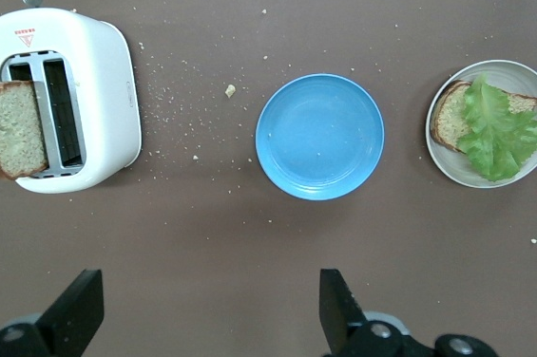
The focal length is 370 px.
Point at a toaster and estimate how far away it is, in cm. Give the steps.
Position in the image: (75, 57)
Edges: (48, 7), (79, 189)
Span in pixels = √((79 − 48)² + (189 − 7)²) = 185 px
Real span ≈ 21.4 cm
Depth = focal length × real span ÷ span in pixels = 370 × 21.4 ÷ 185 = 42.8 cm
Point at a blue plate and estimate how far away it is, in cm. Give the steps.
Position in the image: (320, 133)
Edges: (256, 137), (383, 137)
Span in pixels = 383 − 256 = 127 px
Real span ≈ 19.4 cm
Depth = focal length × real span ÷ span in pixels = 370 × 19.4 ÷ 127 = 56.5 cm
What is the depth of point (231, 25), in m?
0.564
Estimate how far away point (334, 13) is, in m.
0.557
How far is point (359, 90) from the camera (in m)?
0.550
